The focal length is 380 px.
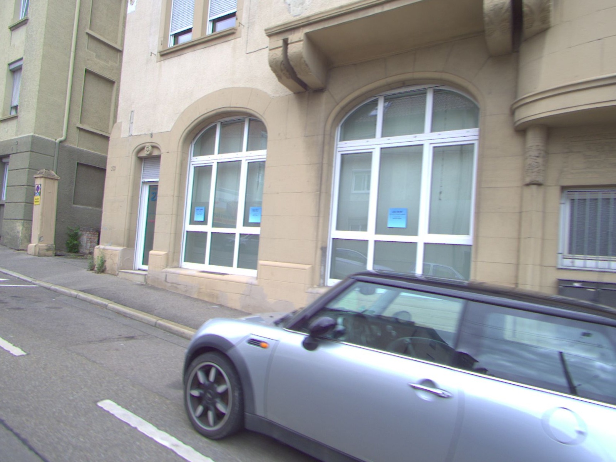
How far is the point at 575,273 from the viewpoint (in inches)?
176

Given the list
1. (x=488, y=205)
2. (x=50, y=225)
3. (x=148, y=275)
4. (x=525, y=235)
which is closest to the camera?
(x=525, y=235)

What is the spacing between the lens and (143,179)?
31.3ft

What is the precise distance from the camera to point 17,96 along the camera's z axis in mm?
13811

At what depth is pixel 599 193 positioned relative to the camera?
4.54 meters

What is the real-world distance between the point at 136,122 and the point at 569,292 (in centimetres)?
945

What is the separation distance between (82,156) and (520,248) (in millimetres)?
14061

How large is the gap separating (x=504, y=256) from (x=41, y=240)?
1257 cm

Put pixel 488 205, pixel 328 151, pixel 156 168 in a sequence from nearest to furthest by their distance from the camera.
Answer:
pixel 488 205 < pixel 328 151 < pixel 156 168

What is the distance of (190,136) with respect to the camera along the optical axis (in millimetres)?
8554

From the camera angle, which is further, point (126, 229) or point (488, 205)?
point (126, 229)

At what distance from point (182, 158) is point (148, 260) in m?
2.87

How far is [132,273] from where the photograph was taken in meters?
8.87

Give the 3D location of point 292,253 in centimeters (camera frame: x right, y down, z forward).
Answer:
(-28, 38, 667)

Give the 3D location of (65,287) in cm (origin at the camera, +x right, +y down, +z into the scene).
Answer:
(-485, 110, 767)

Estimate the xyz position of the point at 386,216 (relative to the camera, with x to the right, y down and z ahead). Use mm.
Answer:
(1310, -225, 6307)

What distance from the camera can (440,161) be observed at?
19.8ft

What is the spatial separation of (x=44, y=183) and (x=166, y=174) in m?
5.68

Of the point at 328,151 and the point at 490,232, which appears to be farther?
the point at 328,151

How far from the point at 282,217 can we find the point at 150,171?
4.43 metres

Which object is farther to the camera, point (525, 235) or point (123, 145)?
point (123, 145)

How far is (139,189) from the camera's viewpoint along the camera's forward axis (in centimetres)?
956

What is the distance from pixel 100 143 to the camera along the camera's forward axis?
14.2m
